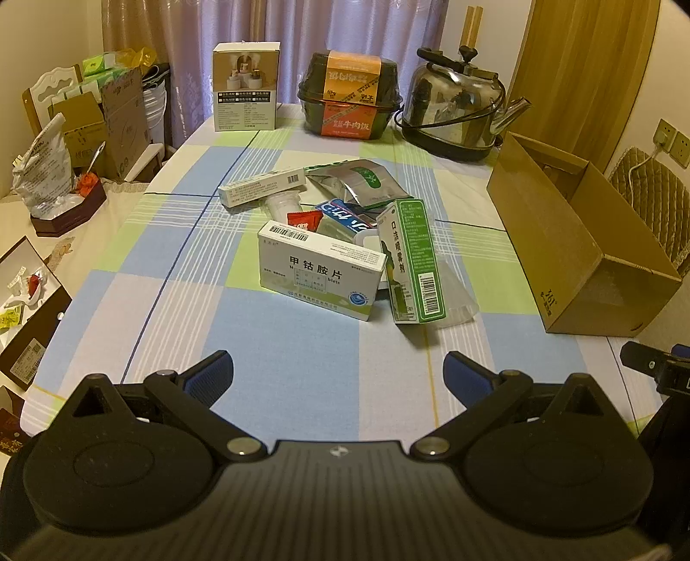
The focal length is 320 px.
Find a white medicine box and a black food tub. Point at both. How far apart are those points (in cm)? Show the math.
White medicine box: pixel (321, 269), depth ~ 29.8 cm
Black food tub: pixel (349, 97), depth ~ 54.8 cm
Offset across the image ~ 33.5 cm
Depth offset = 54.8 - 29.8 = 25.0 cm
Distance = sqrt(offset across the image**2 + depth offset**2) = sqrt(33.5**2 + 25.0**2) = 41.8 cm
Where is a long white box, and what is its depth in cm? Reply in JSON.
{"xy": [263, 186], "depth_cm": 43.4}
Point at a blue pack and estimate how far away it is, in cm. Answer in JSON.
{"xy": [347, 215], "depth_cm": 39.7}
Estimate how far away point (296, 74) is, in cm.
141.0
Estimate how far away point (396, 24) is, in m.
1.193
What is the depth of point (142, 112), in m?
1.128
